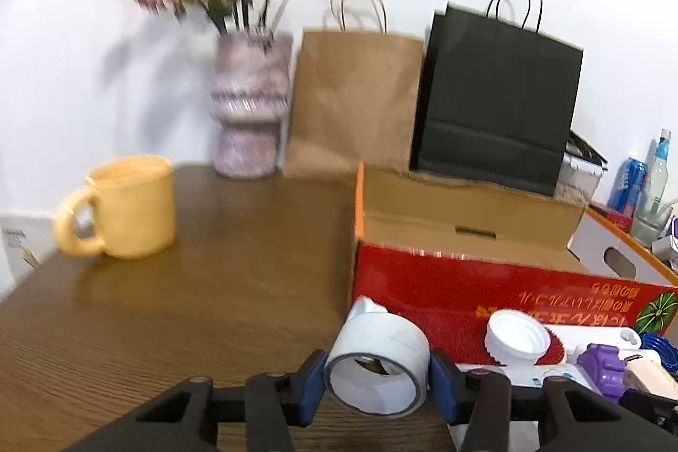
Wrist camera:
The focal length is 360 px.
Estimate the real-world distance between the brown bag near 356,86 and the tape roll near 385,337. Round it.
50 centimeters
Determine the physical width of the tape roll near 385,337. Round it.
4 centimeters
